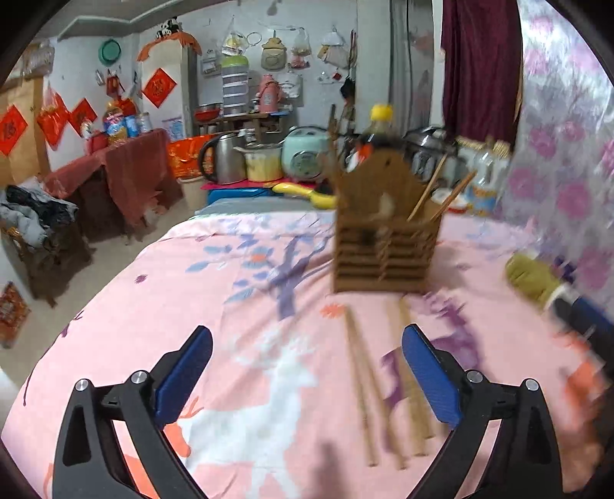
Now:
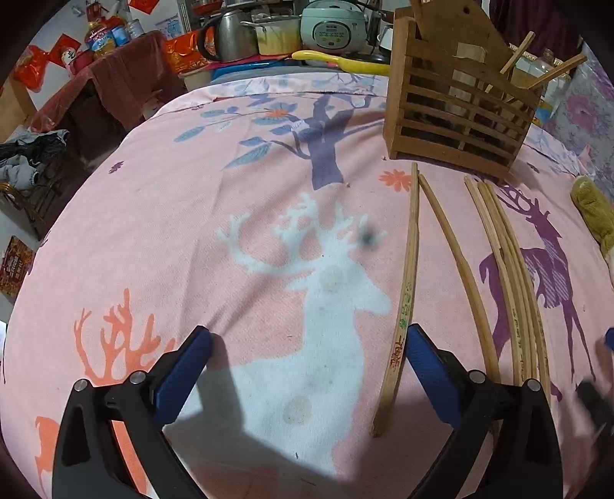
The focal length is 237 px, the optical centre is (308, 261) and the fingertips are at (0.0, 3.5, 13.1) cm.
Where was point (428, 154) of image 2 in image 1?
[359, 287]
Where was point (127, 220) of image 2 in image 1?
[160, 326]
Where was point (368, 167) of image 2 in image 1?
[314, 304]
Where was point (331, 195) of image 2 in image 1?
[288, 325]
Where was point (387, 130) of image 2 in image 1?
[331, 273]
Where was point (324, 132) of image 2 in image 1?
[289, 278]
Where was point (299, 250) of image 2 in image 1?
[269, 355]
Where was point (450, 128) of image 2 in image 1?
[373, 267]
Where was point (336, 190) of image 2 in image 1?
[291, 322]
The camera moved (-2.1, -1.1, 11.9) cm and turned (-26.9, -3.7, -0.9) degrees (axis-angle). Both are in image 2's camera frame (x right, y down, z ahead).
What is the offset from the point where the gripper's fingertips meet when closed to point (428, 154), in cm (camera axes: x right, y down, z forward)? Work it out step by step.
Match in image 1: (359, 287)
Lens distortion: too large to triangulate
Depth ≈ 18.5 cm
Right of the camera ≈ 11.2 cm
Down from the camera ≈ -10.0 cm
From the fingertips = (right, down, depth) − fingertips = (11.2, -10.0, 18.5) − (0.0, 3.5, 13.1) = (11.2, -13.5, 5.4) cm
Is that point where the fingertips would close? no
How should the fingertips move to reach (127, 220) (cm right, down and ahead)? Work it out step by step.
Match in image 1: (160, 326)
Lens distortion: too large to triangulate
Depth ≈ 15.6 cm
Right of the camera ≈ -15.4 cm
Down from the camera ≈ -3.5 cm
From the fingertips = (right, down, depth) − fingertips = (-15.4, -3.5, 15.6) − (0.0, 3.5, 13.1) = (-15.4, -7.0, 2.5) cm
Is that point where the fingertips would close? no
